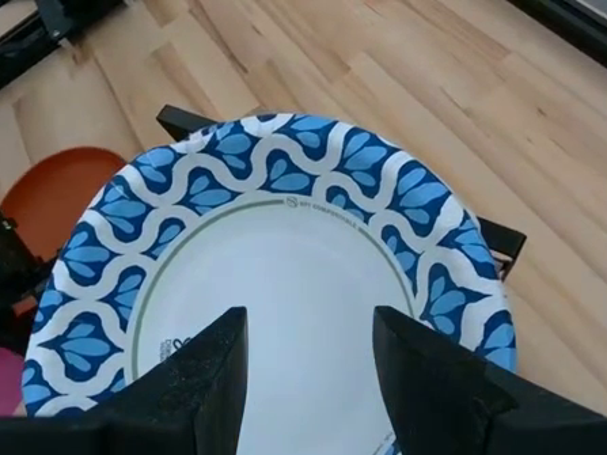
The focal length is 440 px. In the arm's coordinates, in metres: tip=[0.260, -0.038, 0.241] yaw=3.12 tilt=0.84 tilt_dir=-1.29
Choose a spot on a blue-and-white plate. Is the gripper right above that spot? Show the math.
Blue-and-white plate: pixel (277, 272)
Going straight down, the gripper lands at: (394, 407)
Error right in the picture ≈ -0.036 m
Error up in the picture ≈ 0.047 m
Picture right, in the arm's axes = (cos(yaw), sin(yaw)) = (cos(3.12), sin(3.12)) = (-1.000, 0.022)
Picture up, in the arm's axes = (-sin(yaw), cos(yaw)) = (-0.022, -1.000)
Move = error right × picture right + error up × picture up = -0.036 × (-1.000, 0.022) + 0.047 × (-0.022, -1.000) = (0.035, -0.048) m
New position = tip + move = (0.260, -0.038) + (0.035, -0.048) = (0.295, -0.086) m
Distance to move = √(0.035² + (-0.048)²) = 0.059 m
Lined up (within 0.02 m)? 0.059 ≥ 0.02, so no
